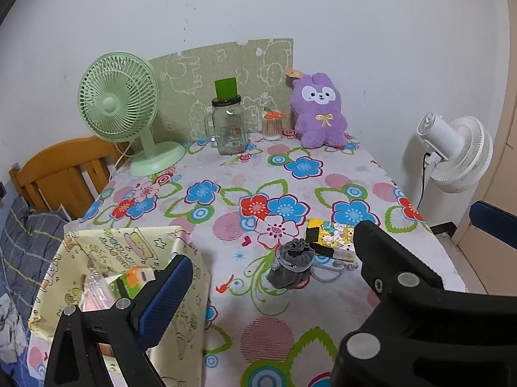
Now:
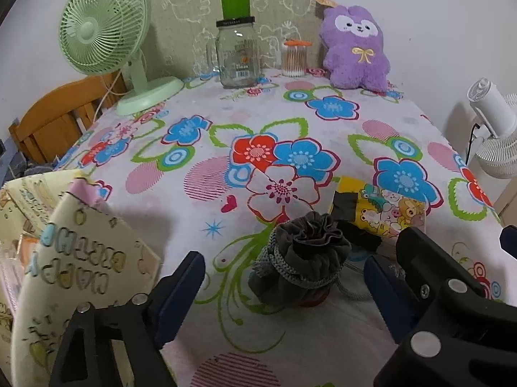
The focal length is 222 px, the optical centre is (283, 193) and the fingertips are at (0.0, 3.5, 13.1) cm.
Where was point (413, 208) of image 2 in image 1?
[352, 231]
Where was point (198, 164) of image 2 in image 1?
[219, 217]
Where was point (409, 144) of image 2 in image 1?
[358, 188]
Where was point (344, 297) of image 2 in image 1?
[318, 282]
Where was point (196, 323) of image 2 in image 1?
[240, 305]
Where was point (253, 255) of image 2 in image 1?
[265, 266]
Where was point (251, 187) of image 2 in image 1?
[257, 230]
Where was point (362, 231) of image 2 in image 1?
[322, 246]
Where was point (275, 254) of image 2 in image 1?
[280, 258]
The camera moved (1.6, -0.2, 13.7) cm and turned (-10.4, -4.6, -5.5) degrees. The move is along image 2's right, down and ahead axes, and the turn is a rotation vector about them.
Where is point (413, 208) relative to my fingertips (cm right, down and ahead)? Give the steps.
In image 1: (352, 231)
Lens distortion: too large to triangulate
Depth ≈ 14.7 cm
Right of the camera ≈ 9.8 cm
Down from the camera ≈ 1.1 cm
From the fingertips = (right, down, depth) − fingertips = (9.8, 1.1, 14.7) − (0.0, 3.5, 13.1) = (9.8, -2.4, 1.6) cm
Between the fingers? no
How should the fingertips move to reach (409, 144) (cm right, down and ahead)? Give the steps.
In image 1: (358, 188)
Lens distortion: too large to triangulate
Depth ≈ 25.0 cm
Right of the camera ≈ 16.4 cm
Down from the camera ≈ -6.4 cm
From the fingertips = (right, down, depth) − fingertips = (16.4, -6.4, 25.0) − (0.0, 3.5, 13.1) = (16.4, -9.9, 11.9) cm
Between the fingers? no
